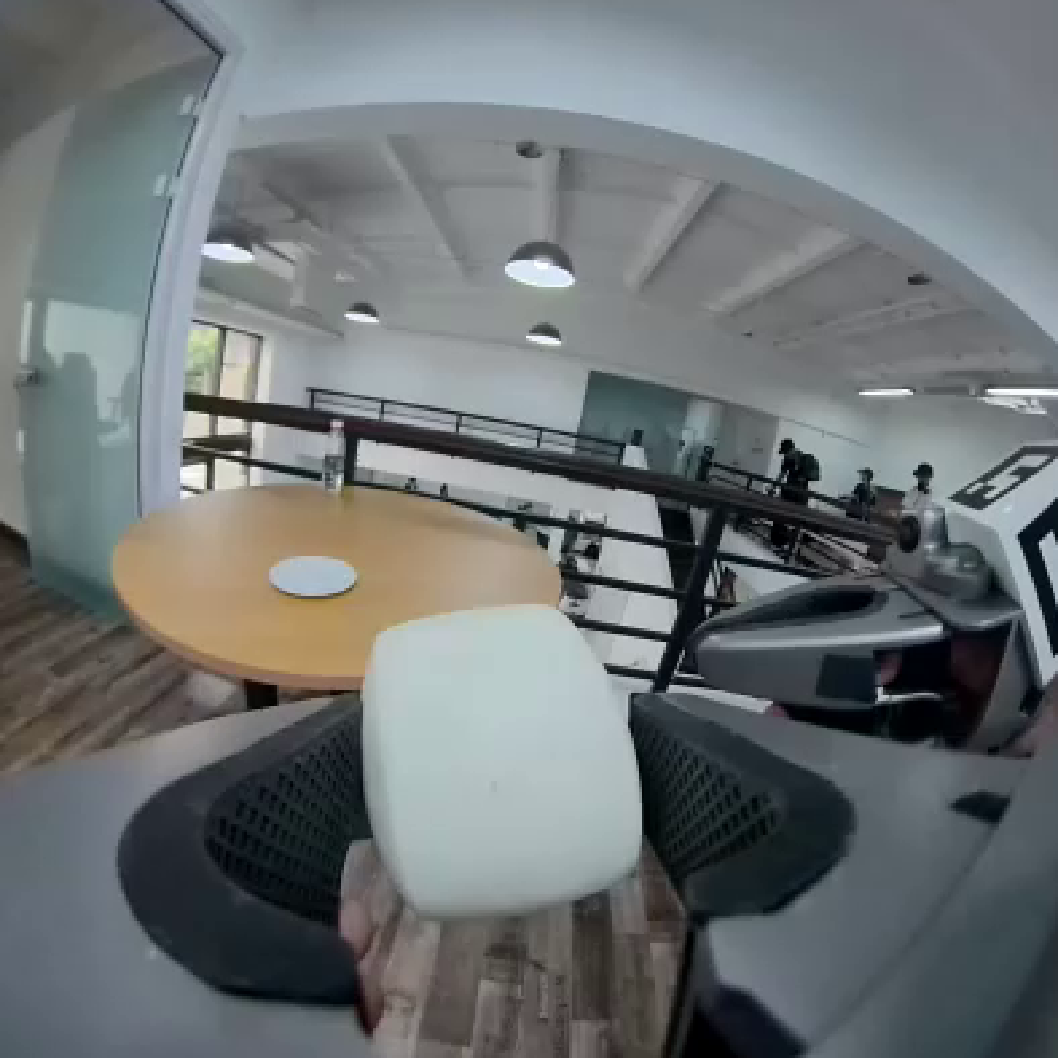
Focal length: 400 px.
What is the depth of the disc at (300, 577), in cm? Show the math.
Actual span ≈ 15.2 cm
Edges: (269, 577), (355, 577)
Span in pixels = 355 - 269 = 86 px
Depth = focal length × actual span / span in pixels = 400 × 15.2 / 86 = 70.7 cm
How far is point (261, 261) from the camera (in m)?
4.207
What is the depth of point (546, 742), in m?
0.067
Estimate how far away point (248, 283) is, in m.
4.850
